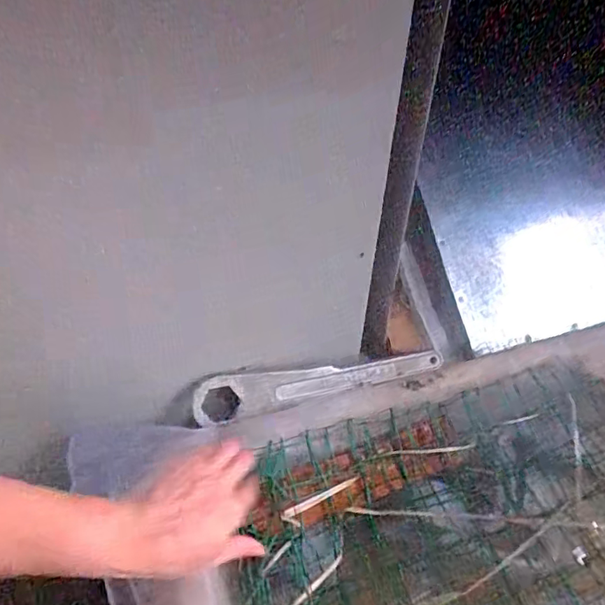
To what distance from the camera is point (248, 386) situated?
0.632 m

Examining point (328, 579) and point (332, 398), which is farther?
point (332, 398)

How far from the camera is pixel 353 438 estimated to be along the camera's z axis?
61.6 centimetres

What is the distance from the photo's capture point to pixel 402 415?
2.103 feet

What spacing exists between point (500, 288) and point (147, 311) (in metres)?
0.512

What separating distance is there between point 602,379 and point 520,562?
0.292m

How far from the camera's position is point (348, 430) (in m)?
0.620

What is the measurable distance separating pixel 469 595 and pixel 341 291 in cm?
36.1

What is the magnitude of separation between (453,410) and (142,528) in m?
0.425

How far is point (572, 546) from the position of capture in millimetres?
572

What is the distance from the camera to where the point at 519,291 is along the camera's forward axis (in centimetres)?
75.8

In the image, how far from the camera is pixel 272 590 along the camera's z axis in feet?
1.623

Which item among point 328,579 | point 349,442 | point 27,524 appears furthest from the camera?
point 349,442

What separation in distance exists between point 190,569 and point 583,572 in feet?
1.440

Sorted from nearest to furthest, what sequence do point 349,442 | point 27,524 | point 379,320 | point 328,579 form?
point 27,524 → point 328,579 → point 349,442 → point 379,320

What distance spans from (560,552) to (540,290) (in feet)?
1.203

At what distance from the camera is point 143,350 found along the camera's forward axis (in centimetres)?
57.0

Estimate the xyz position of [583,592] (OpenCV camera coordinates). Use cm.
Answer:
(30.3, 31.3, 54.1)

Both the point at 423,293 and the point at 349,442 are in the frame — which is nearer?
the point at 349,442

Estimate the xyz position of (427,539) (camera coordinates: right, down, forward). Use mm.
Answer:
(141, 268, 566)

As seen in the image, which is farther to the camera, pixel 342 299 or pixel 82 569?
pixel 342 299

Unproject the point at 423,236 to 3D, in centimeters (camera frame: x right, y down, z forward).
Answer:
(15.4, -8.4, 64.1)

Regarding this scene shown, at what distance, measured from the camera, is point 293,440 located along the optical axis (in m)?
0.588
